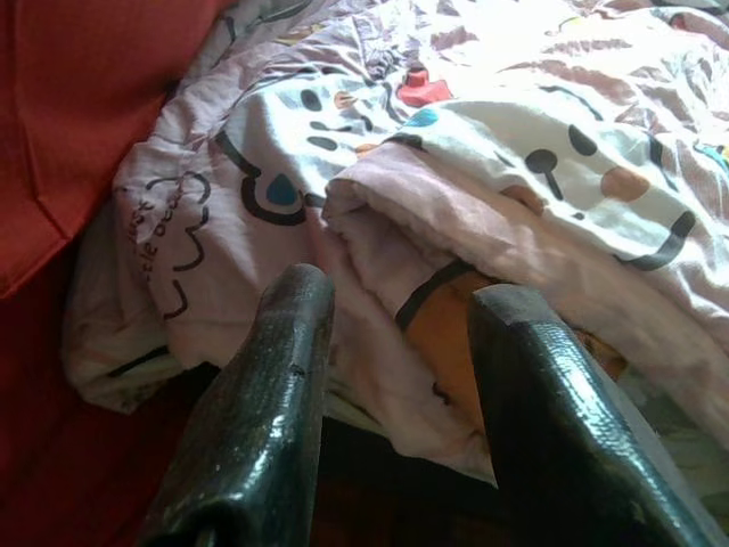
Q: At what distance from the camera does the point at <393, 120> appear?
[A] 111.9 centimetres [B] 24.3 centimetres [C] 40.4 centimetres [D] 67.2 centimetres
A: [C] 40.4 centimetres
Q: Which one is farther, camera-wise: the point at <555, 121> or the point at <149, 255>?
[A] the point at <149, 255> [B] the point at <555, 121>
A: [A] the point at <149, 255>
Q: which one is more distant the point at <531, 366> or the point at <679, 248>
[A] the point at <531, 366> [B] the point at <679, 248>
A: [B] the point at <679, 248>
Q: Report the depth value at the point at <136, 62>.
[A] 35.9 centimetres [B] 62.8 centimetres
A: [A] 35.9 centimetres
Q: How much distance separates the camera from the point at <465, 91>?
[A] 44.8 centimetres [B] 73.1 centimetres [C] 119.3 centimetres
A: [A] 44.8 centimetres
